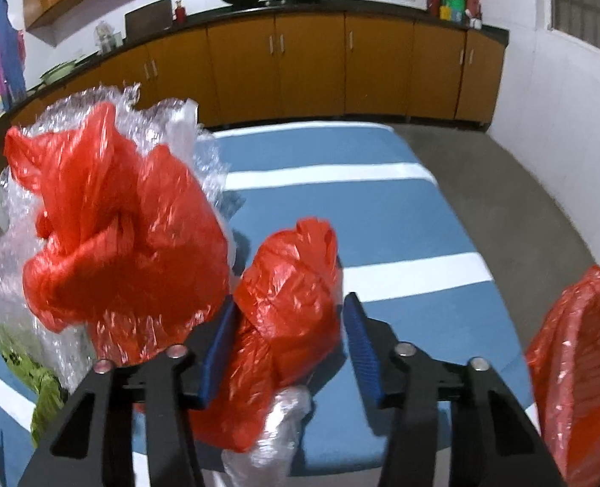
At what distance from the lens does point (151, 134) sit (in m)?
0.121

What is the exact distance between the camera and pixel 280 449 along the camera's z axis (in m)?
0.086

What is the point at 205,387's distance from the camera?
0.206 ft

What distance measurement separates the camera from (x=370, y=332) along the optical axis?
9.0 centimetres

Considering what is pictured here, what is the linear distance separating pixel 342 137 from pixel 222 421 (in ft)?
1.049

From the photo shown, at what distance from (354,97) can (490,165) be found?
2.992ft

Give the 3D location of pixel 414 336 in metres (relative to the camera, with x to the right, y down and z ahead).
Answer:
(0.069, 0.056, 0.140)

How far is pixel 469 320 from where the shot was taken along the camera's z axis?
14.2 cm

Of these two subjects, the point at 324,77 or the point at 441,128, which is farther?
the point at 441,128

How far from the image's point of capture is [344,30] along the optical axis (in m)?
1.055

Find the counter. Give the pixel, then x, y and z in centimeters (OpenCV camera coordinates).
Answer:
[398,222], at (8.2, -1.7, 20.6)

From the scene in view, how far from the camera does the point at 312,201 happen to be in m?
0.229

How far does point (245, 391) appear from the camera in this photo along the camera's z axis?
8.5 centimetres

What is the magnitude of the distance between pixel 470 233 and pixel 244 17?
1.492m

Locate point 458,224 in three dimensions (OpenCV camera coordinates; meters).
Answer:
(0.143, -0.016, 0.205)

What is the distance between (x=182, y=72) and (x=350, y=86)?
98.8cm

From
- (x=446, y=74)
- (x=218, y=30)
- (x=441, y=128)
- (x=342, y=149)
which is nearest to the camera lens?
(x=342, y=149)
